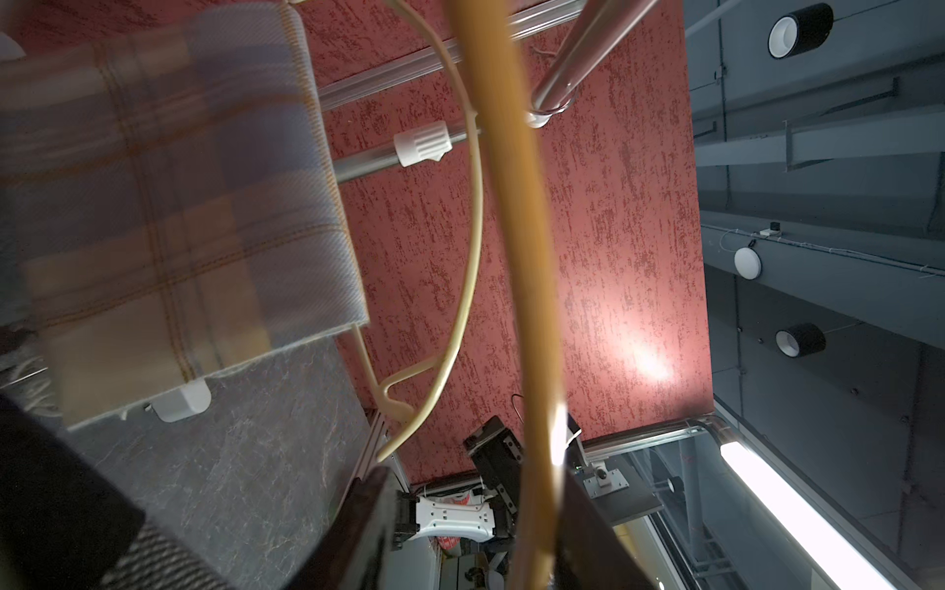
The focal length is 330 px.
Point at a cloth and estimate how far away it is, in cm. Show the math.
Pixel: (185, 252)
Edges: (132, 35), (218, 370)
Span in pixels = sqrt((218 - 132)^2 + (370 - 35)^2) = 346 px
Real span: about 23.1 cm
Depth = focal length * real span / span in pixels = 330 * 23.1 / 346 = 22.0 cm
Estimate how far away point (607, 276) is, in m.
0.836
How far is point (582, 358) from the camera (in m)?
0.903
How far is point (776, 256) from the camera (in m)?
2.325
